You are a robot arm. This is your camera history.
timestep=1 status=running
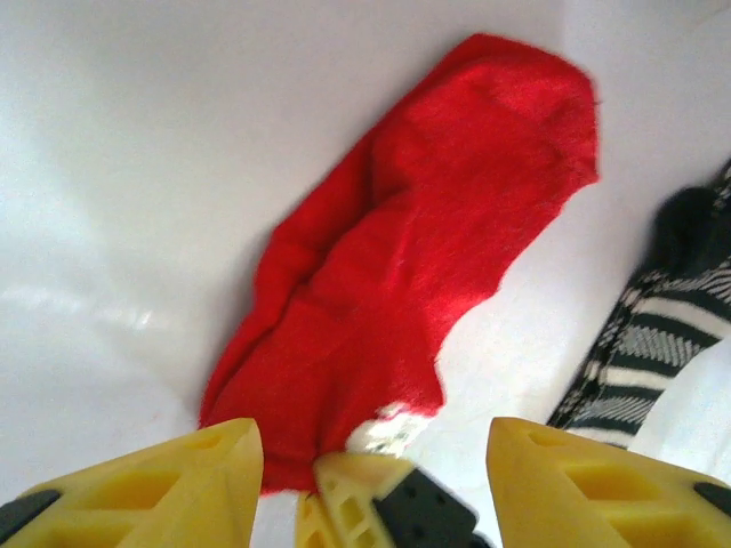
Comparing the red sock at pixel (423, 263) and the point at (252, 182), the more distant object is the red sock at pixel (423, 263).
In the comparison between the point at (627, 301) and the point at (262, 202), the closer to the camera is the point at (262, 202).
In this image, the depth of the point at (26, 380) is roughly 136mm.
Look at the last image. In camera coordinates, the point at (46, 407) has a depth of 142mm.
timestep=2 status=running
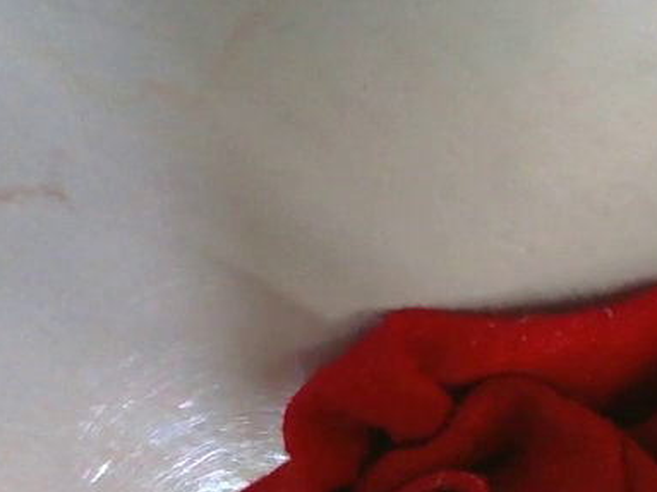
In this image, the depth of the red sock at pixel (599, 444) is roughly 72mm.
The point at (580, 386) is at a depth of 75mm.
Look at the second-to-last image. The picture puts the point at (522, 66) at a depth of 151mm.
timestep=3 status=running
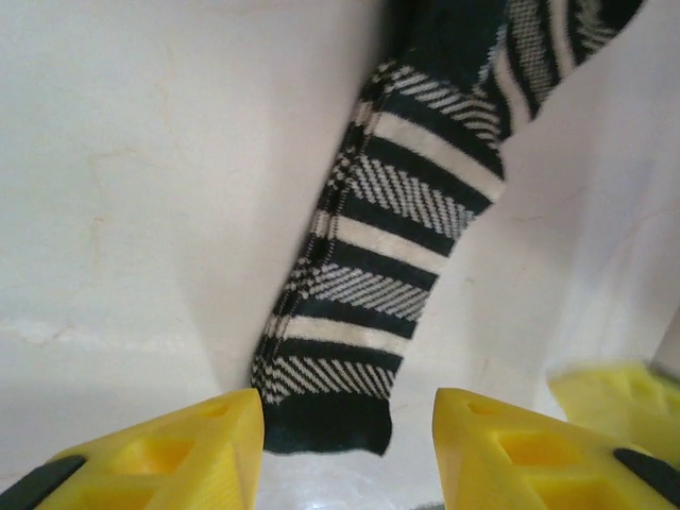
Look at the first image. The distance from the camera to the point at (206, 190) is 135mm.
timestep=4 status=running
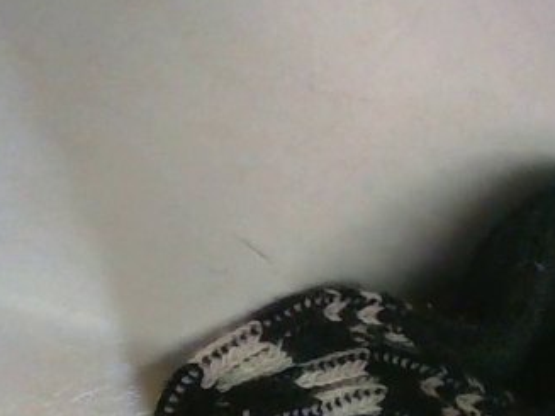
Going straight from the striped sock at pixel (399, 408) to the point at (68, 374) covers 41mm.
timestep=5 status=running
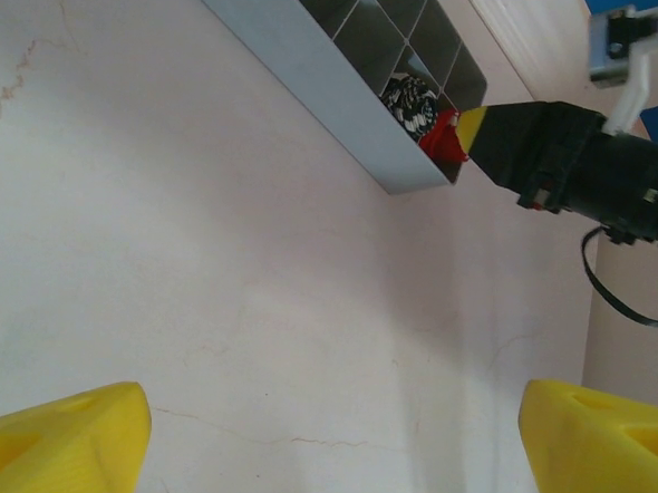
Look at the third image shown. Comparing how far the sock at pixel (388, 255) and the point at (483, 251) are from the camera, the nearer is the sock at pixel (388, 255).
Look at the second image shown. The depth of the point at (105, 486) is 93mm.
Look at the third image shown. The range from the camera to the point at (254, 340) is 174mm.
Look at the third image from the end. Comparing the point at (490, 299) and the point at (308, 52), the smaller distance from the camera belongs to the point at (308, 52).
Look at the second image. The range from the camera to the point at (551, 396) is 72mm.
